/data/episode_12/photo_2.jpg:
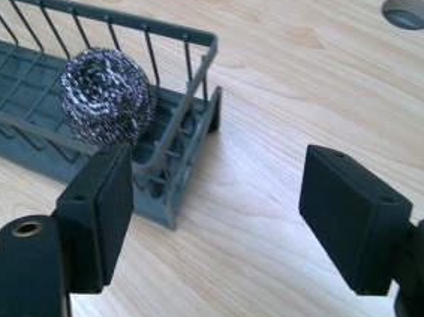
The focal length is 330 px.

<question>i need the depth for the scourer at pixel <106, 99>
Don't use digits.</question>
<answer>Eighteen centimetres.</answer>
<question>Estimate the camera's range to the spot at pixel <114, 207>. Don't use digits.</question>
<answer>Eight centimetres.</answer>
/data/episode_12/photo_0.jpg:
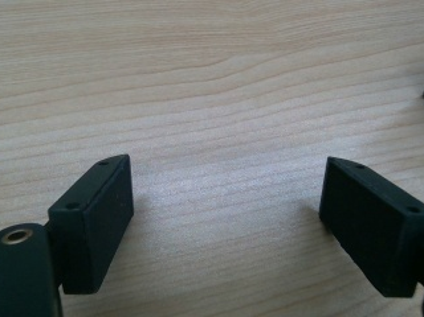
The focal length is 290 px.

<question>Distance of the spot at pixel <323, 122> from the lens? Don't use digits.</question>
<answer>Thirteen centimetres.</answer>
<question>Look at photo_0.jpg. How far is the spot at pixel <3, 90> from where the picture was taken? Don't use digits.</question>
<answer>Thirteen centimetres.</answer>
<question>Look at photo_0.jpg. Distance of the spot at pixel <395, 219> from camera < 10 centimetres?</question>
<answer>Yes.</answer>
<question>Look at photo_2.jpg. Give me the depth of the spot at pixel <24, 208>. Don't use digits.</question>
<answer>Twenty-five centimetres.</answer>
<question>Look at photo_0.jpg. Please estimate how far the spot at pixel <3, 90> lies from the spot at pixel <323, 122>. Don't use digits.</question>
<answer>Fifteen centimetres.</answer>
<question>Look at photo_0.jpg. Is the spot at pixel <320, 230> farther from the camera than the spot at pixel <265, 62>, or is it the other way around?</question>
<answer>The spot at pixel <265, 62>.</answer>
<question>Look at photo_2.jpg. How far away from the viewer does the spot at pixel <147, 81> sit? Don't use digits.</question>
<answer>Twenty centimetres.</answer>
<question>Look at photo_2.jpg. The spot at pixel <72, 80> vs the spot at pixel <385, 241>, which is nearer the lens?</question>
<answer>The spot at pixel <385, 241>.</answer>
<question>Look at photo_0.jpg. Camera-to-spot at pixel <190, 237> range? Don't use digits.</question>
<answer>Ten centimetres.</answer>
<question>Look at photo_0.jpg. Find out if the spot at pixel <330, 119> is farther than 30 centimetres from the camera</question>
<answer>No.</answer>
